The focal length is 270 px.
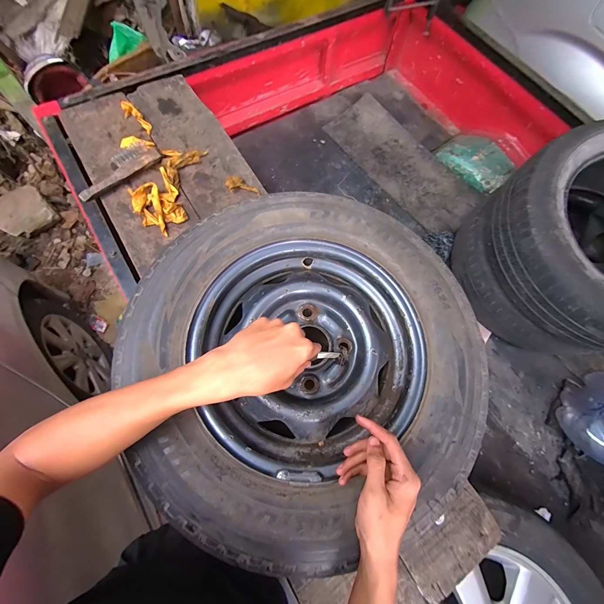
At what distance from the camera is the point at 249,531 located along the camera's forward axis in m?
0.322

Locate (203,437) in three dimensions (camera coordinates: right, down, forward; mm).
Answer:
(-129, 178, 359)

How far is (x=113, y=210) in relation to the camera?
62.0 centimetres

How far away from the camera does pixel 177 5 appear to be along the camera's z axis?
1.257 m

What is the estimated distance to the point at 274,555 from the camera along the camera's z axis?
1.052 ft

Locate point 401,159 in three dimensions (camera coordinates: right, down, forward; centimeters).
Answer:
(40.6, -58.2, 111.7)

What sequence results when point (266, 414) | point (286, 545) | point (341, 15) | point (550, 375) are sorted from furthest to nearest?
1. point (341, 15)
2. point (550, 375)
3. point (266, 414)
4. point (286, 545)

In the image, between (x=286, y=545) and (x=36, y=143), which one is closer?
(x=286, y=545)

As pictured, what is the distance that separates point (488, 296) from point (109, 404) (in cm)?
93.4

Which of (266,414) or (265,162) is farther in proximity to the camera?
(265,162)

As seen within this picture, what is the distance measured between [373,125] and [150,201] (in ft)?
3.197

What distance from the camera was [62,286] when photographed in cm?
139.1

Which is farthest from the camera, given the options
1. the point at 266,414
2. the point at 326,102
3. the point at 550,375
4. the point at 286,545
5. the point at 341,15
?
the point at 326,102

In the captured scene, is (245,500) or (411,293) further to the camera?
(411,293)

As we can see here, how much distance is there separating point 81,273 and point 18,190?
474 mm

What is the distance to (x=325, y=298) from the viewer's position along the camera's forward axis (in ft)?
1.498

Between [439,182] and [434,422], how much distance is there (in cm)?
100.4

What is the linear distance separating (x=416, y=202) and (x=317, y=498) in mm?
1033

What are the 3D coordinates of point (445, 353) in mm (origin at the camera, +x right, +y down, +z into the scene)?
(218, 78, 417)

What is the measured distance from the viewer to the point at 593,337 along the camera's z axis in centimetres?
62.2

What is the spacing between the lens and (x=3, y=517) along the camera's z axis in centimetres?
22.3

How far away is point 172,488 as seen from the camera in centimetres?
33.3

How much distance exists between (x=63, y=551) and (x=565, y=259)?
5.283ft
